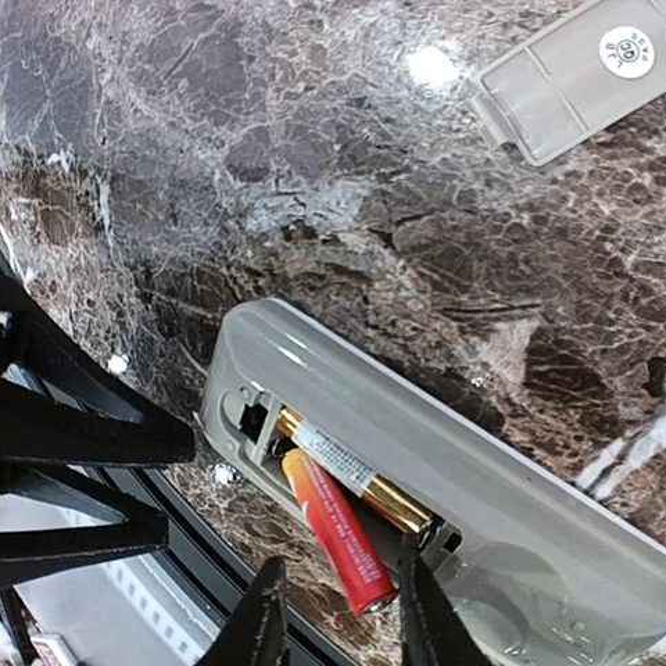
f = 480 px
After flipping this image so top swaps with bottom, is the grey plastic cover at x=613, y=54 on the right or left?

Right.

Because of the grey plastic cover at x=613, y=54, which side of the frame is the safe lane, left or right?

Left.

